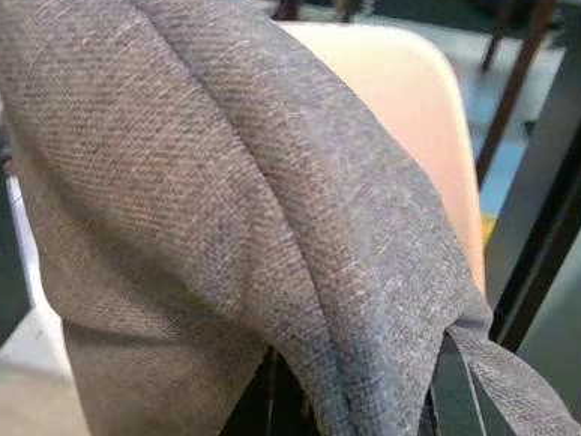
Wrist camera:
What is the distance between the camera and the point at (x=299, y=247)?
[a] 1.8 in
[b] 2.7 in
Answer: [b]
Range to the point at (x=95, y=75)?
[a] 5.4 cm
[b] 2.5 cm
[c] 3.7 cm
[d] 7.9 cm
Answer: [d]
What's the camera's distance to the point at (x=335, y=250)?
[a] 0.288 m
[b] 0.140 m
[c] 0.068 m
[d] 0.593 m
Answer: [c]
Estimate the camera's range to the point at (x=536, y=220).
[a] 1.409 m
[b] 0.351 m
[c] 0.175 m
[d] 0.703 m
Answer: [d]
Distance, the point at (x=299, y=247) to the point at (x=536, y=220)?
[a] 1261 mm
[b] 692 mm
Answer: [b]
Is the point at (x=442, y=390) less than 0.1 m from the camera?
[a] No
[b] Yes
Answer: [b]
